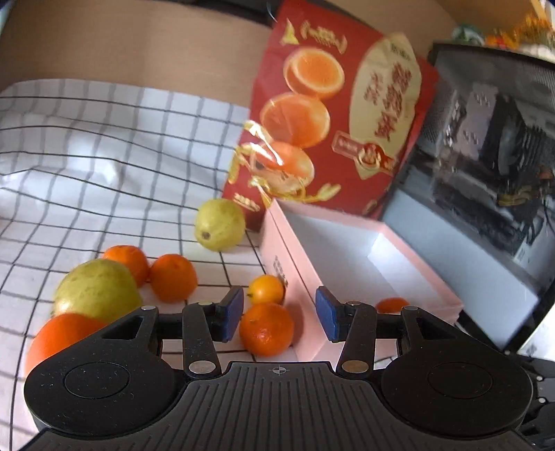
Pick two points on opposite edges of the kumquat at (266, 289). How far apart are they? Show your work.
Physical size: about 3.5 cm
Endpoints: (248, 289), (285, 289)
Size in the image = 285 - 248 = 37 px
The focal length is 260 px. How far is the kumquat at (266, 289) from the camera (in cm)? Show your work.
Distance = focal length * physical size / size in the image = 260 * 3.5 / 37 = 24.6 cm
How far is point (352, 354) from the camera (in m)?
0.068
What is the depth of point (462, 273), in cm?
29.6
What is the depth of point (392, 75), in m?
0.301
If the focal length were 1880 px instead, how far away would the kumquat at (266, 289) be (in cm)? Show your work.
Distance = focal length * physical size / size in the image = 1880 * 3.5 / 37 = 177.8 cm
